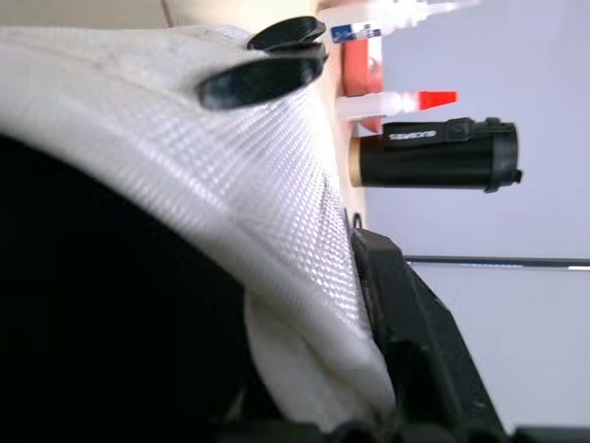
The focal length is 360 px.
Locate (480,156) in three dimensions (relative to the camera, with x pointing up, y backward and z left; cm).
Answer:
(8.1, -44.1, -22.9)

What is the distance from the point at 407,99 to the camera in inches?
15.82

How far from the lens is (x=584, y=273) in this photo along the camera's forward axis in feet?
2.65

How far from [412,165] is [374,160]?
50 mm

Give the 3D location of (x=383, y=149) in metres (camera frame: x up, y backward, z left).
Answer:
(0.098, -0.483, -0.119)

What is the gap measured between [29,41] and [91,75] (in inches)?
0.40

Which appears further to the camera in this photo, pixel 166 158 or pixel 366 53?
pixel 366 53

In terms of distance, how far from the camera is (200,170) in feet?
0.22

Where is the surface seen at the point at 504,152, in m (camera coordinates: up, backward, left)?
(0.083, -0.425, -0.250)

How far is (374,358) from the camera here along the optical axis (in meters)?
0.06

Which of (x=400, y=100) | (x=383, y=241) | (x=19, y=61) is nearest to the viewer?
(x=19, y=61)

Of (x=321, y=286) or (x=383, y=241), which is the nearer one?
(x=321, y=286)

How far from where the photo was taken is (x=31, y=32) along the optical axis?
0.203 feet

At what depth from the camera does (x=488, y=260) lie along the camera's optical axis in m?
0.88

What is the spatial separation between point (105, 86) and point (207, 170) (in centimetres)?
2.3

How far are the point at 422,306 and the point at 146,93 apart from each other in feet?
0.21

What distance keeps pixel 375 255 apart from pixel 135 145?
4.9 cm

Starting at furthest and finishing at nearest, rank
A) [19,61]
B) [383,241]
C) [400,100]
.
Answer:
[400,100]
[383,241]
[19,61]

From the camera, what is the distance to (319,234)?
67 mm

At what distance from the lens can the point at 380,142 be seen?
48.6cm

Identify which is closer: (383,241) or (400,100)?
(383,241)

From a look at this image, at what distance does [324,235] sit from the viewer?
0.222 feet

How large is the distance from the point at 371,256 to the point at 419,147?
0.43 metres
